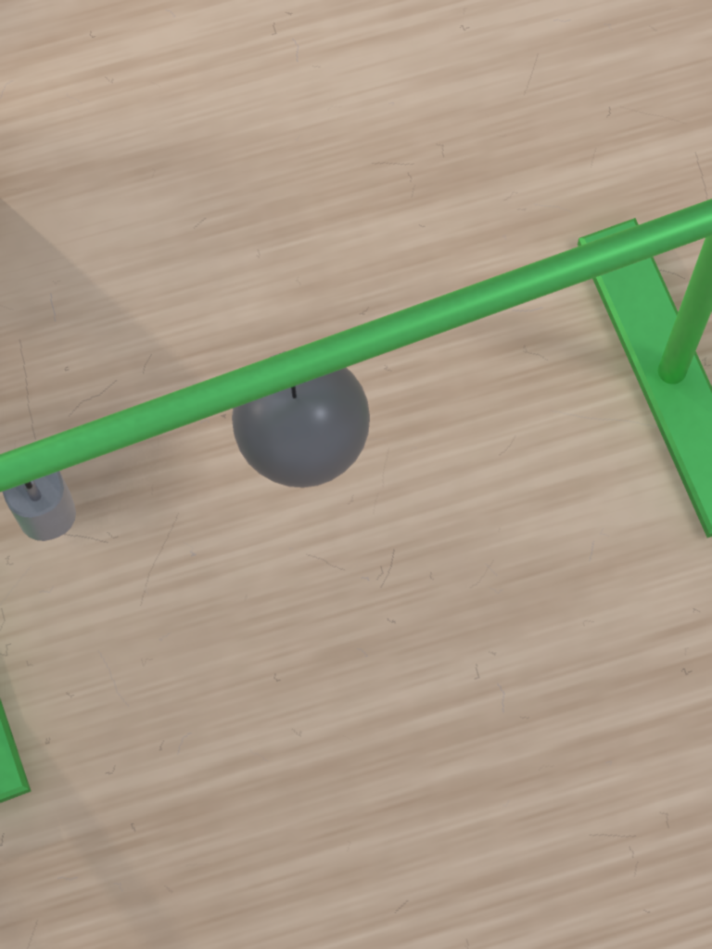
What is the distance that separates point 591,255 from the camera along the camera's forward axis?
81.1 cm

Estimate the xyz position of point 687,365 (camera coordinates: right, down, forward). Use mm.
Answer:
(154, -51, 980)

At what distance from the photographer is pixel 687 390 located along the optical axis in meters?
1.00

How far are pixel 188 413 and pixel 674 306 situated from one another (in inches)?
12.31

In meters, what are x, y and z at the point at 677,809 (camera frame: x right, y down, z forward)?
(0.146, 0.152, 0.956)

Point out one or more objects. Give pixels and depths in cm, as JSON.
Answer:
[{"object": "ball", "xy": [305, 430], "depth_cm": 83.8}]

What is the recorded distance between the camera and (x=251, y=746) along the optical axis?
3.173 feet

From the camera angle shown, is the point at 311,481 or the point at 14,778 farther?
the point at 14,778

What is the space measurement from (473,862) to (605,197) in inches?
13.13

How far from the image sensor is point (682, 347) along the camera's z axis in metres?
0.95

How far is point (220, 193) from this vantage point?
1.05m

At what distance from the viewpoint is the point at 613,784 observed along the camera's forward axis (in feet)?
3.15

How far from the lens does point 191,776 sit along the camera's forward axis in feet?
3.16

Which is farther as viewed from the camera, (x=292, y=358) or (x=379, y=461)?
(x=379, y=461)

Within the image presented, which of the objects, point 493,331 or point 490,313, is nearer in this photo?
point 490,313

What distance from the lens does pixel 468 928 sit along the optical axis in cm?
94.2

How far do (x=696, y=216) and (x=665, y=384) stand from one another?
0.20 meters

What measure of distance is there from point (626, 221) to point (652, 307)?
1.82 inches
